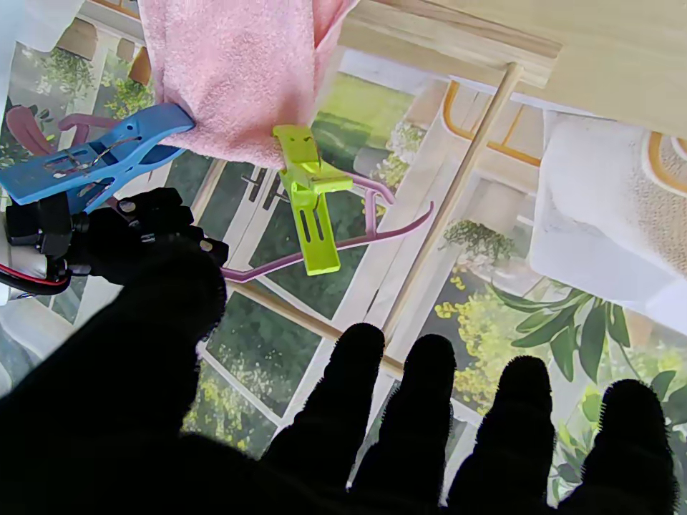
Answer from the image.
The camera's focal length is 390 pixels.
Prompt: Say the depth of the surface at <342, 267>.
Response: That's 26.1 in.

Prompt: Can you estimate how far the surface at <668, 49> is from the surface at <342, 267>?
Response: approx 19.0 in

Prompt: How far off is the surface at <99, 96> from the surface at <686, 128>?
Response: Roughly 43.9 in in a straight line.

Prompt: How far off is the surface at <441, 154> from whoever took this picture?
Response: It's about 23.8 in away.

